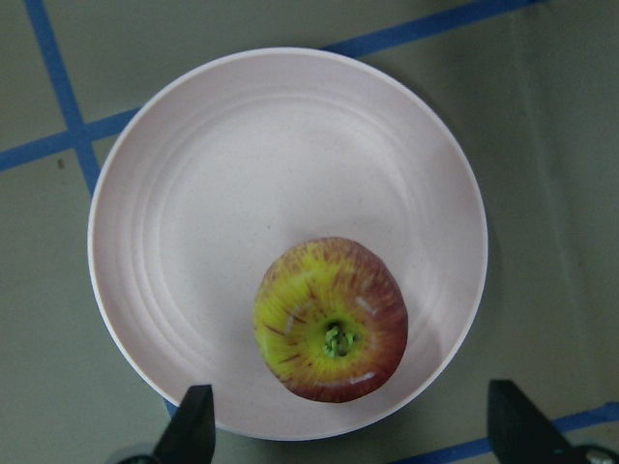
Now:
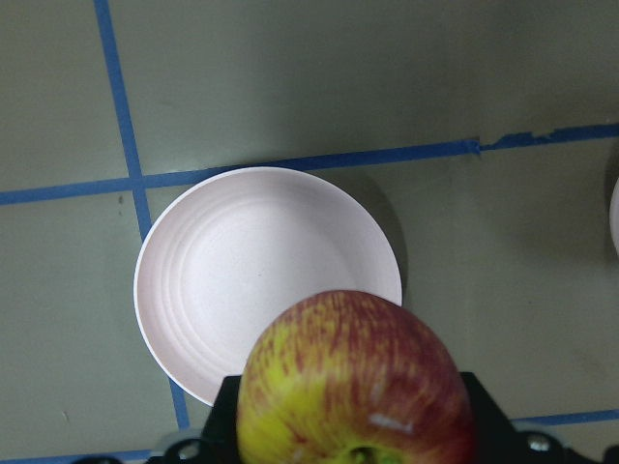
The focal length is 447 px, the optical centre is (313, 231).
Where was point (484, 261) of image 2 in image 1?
[584, 159]
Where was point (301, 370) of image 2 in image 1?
moved
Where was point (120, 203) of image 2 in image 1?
[61, 168]
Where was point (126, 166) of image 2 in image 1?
[61, 116]
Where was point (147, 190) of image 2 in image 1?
[94, 144]
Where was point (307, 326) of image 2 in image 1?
moved
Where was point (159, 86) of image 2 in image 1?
out of view
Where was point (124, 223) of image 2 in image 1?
[71, 197]
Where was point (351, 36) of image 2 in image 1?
out of view
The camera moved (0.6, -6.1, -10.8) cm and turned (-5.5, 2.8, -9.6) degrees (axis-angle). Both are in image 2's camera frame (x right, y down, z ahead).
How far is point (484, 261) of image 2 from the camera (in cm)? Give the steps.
Match in image 1: (584, 159)
Lens distortion: small
Corrected for the turn = (584, 159) rotated by (5.5, -2.8, 9.6) degrees = (570, 161)
Parallax in y = 161 - 261 = -100 px
Pixels from centre = 161 - 231 = -70 px
Depth = (focal length · move down - pixels from centre · move ahead) / parallax = (447 · (-6.1) - (-70) · (-10.8)) / (-100) = (-2726.7 - 756) / (-100) = -3482.7 / (-100) = 34.8 cm
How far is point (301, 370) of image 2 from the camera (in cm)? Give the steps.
Match in image 1: it moved, so can't triangulate
Depth ≈ 10.8 cm
